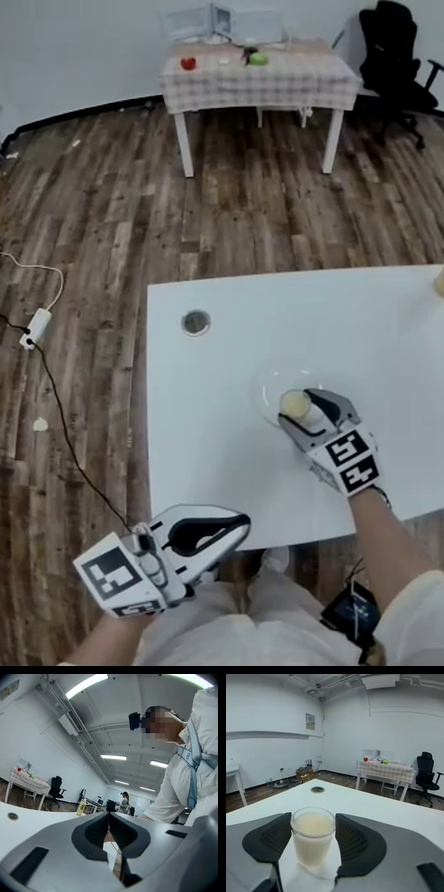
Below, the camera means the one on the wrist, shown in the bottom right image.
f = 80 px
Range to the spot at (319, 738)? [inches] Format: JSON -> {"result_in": 121.0}
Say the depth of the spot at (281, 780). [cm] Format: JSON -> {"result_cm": 220.2}
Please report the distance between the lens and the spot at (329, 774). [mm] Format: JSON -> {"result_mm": 3347}
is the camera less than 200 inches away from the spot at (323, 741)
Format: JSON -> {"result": true}
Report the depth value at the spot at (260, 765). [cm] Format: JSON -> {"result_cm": 155.8}
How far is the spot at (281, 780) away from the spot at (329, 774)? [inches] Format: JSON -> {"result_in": 70.8}
